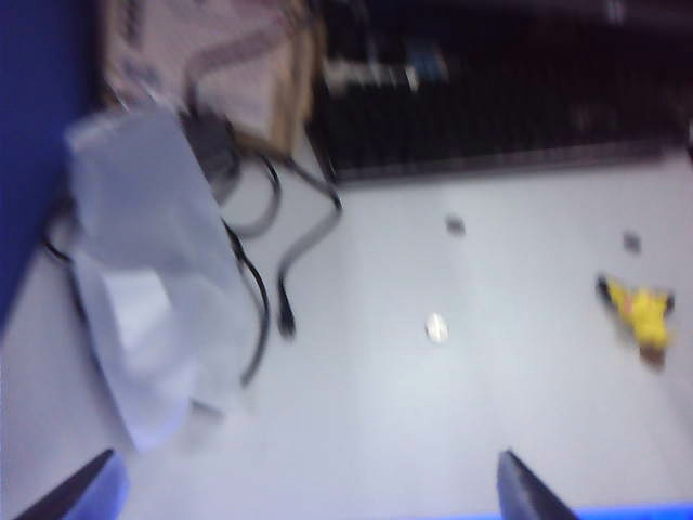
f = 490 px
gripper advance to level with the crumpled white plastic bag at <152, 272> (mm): 243
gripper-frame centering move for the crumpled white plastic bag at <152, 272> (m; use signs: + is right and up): -0.141, -0.101
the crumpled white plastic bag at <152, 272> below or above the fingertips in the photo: above
